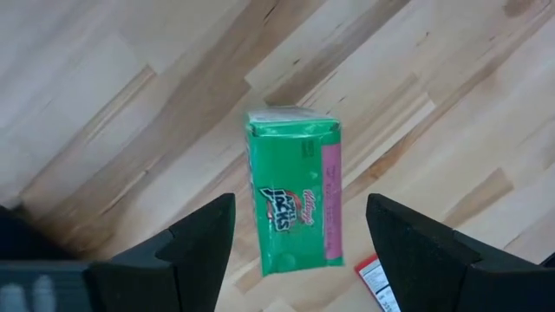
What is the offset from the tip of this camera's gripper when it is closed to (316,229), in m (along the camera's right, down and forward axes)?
(0.007, 0.012, 0.014)

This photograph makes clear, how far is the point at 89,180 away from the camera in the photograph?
22.8 centimetres

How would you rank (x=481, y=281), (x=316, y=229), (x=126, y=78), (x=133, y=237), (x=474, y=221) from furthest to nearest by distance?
(x=474, y=221), (x=133, y=237), (x=126, y=78), (x=316, y=229), (x=481, y=281)

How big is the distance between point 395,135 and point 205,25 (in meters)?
0.185

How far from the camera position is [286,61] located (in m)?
0.227

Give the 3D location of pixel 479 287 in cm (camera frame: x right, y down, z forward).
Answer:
(3.9, 2.5, 5.4)

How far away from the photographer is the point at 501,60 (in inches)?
9.86

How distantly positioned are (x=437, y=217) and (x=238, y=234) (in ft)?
0.651

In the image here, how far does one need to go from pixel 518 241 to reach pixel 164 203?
366mm

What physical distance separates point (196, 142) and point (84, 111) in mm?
87

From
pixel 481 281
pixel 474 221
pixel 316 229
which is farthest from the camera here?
pixel 474 221

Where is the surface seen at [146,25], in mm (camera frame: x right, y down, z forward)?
(-99, -99, 208)

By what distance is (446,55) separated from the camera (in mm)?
243

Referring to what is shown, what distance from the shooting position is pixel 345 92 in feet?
0.784

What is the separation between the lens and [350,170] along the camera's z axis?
0.841 ft

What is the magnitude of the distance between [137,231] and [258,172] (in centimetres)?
18.1

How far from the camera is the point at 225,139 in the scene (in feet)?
0.772

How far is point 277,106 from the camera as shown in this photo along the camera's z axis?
0.769 ft

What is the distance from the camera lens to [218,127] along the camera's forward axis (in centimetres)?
23.2

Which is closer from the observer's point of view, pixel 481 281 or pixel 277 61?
pixel 481 281

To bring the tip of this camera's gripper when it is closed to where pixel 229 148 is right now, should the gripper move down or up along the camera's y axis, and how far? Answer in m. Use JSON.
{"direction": "up", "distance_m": 0.027}

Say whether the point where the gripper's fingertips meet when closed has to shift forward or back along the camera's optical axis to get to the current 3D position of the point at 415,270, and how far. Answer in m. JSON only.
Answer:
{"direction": "back", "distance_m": 0.035}

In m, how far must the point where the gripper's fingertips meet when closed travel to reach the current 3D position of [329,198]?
0.017

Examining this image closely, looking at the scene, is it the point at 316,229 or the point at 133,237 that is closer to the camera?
the point at 316,229

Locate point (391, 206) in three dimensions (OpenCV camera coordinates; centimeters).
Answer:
(3.7, 1.6, 9.2)

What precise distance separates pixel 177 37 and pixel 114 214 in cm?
15.5

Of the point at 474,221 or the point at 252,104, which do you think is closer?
the point at 252,104
